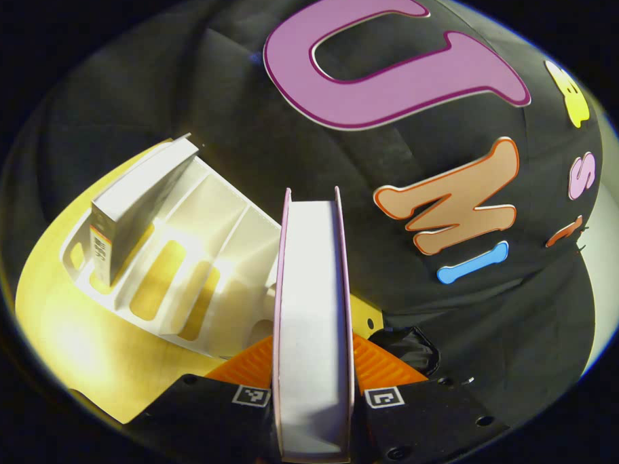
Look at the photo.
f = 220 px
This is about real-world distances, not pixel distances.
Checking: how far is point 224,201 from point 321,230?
About 26 centimeters
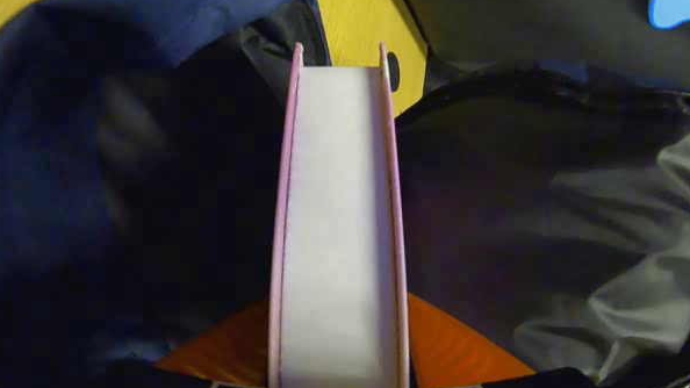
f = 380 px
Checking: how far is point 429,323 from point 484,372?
About 3 centimeters
